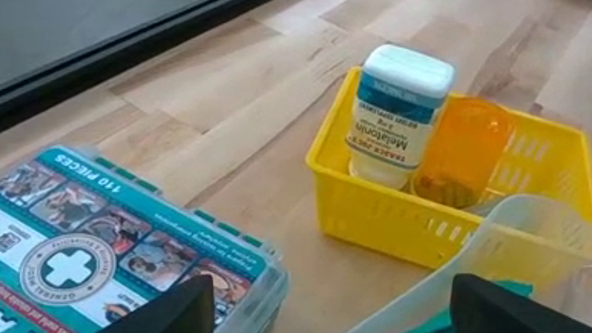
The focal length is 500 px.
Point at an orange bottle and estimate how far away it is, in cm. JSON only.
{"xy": [468, 140], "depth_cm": 29.6}
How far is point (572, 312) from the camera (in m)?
0.275
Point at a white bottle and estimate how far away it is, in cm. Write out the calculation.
Pixel: (407, 79)
Edges: (355, 104), (431, 129)
Apparent size = √((431 - 355)² + (129 - 104)²) = 80 px
Actual size ≈ 4.4 cm
Distance from the camera = focal length · actual size / apparent size = 500 · 4.4 / 80 = 27.5 cm
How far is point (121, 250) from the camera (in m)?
0.205
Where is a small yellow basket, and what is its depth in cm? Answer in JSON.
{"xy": [376, 217], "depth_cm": 26.2}
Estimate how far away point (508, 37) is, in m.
0.511
